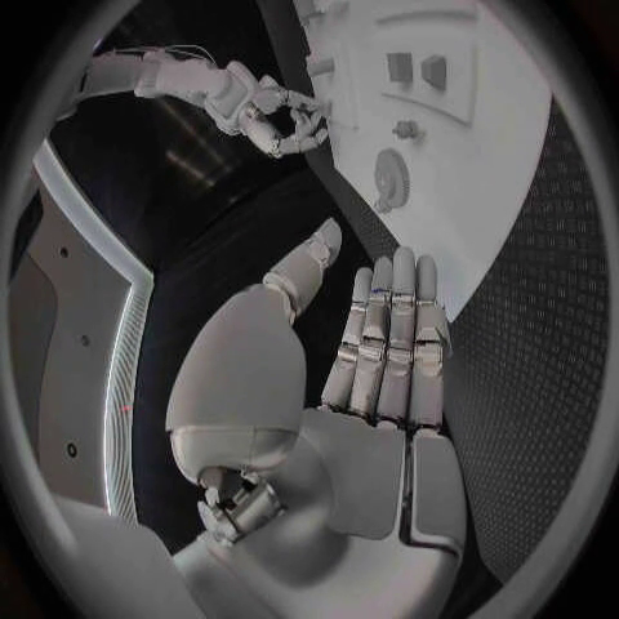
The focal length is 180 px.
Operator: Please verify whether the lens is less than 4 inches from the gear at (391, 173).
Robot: No
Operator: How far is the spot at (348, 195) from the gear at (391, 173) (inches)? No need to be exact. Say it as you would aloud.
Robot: Ten inches
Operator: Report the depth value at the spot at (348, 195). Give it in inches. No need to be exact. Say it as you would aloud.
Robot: Sixteen inches
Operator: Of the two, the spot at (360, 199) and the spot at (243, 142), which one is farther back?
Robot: The spot at (243, 142)
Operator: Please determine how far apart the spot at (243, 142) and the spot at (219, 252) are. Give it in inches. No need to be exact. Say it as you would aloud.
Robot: Twenty-eight inches
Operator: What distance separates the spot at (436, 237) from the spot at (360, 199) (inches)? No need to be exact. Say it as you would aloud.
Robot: Nine inches
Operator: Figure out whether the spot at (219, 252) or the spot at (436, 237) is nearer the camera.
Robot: The spot at (436, 237)
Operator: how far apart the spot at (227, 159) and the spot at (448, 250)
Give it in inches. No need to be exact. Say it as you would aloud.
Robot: Sixty inches
